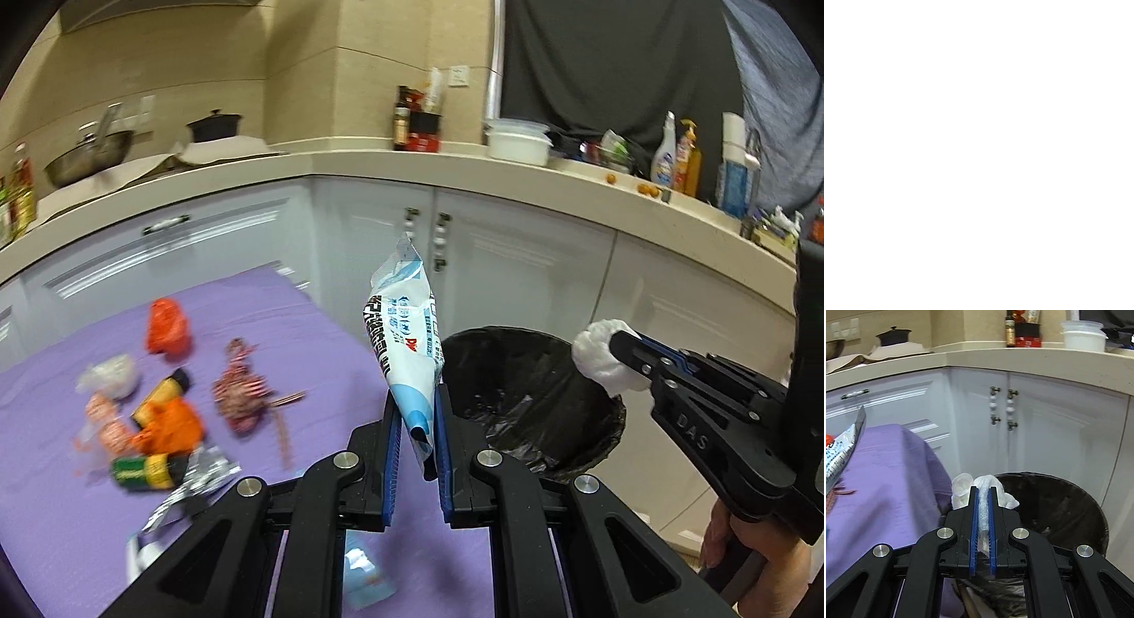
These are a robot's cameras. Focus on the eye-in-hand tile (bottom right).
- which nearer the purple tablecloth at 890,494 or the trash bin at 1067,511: The purple tablecloth
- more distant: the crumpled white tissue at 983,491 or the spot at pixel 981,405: The spot at pixel 981,405
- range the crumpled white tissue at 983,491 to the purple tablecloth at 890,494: 19.6 cm
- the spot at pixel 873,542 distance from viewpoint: 19.3 cm
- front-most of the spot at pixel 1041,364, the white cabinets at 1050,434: The spot at pixel 1041,364
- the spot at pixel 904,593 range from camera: 5.1 cm
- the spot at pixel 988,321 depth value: 85.9 cm
